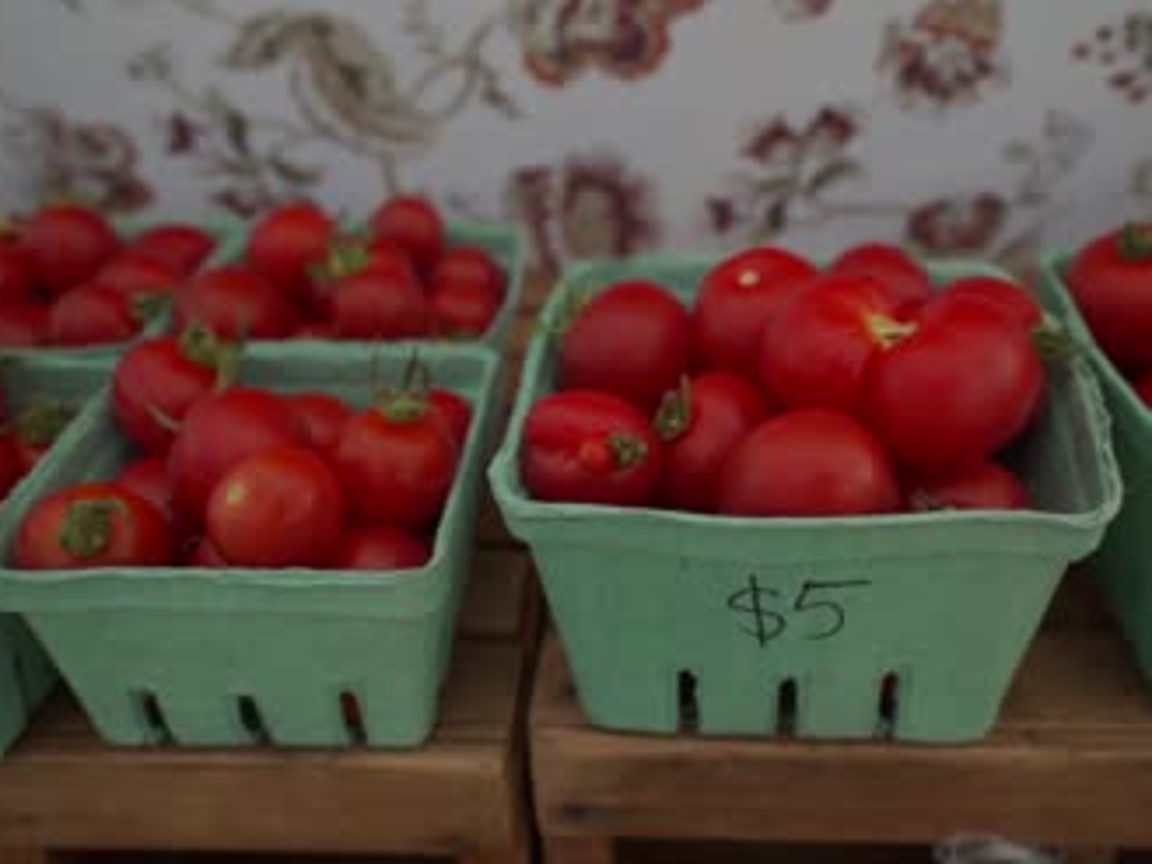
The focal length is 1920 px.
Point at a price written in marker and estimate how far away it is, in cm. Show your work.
Pixel: (793, 617)
Edges: (730, 610), (870, 582)
Size in the image = √((870 - 730)² + (610 - 582)²) = 143 px
True size ≈ 3.5 cm
Distance = focal length × true size / size in the image = 1920 × 3.5 / 143 = 47.0 cm
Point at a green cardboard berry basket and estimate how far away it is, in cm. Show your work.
Pixel: (807, 578)
Edges: (547, 585), (1094, 543)
Size in the image = √((1094 - 547)² + (585 - 543)²) = 549 px
True size ≈ 13.6 cm
Distance = focal length × true size / size in the image = 1920 × 13.6 / 549 = 47.6 cm
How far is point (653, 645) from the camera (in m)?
0.49
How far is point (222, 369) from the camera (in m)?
0.55
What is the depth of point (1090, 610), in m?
0.56
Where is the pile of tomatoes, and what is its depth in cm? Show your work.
Pixel: (789, 390)
Edges: (530, 411), (1041, 369)
Size in the image = √((1041 - 530)² + (411 - 369)²) = 513 px
True size ≈ 13.2 cm
Distance = focal length × true size / size in the image = 1920 × 13.2 / 513 = 49.4 cm
